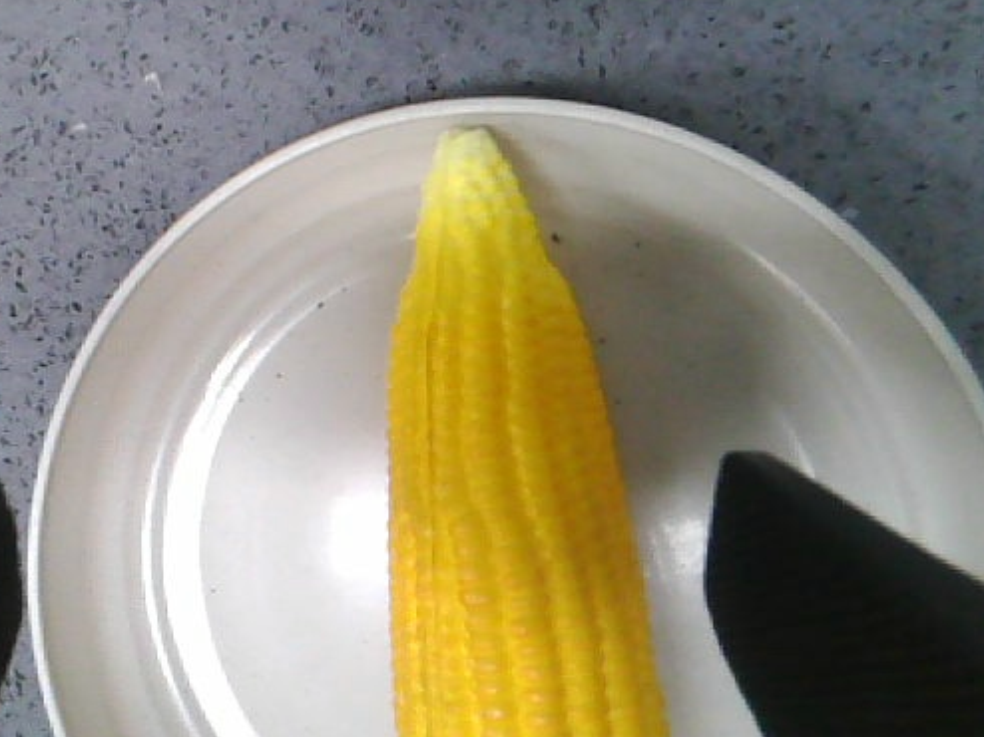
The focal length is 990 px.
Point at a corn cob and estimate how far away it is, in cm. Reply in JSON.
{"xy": [528, 698], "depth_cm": 17.1}
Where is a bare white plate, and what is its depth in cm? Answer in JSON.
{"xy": [210, 564], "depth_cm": 22.6}
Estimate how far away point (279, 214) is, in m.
0.211
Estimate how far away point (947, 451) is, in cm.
18.2
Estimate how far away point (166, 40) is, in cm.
23.9
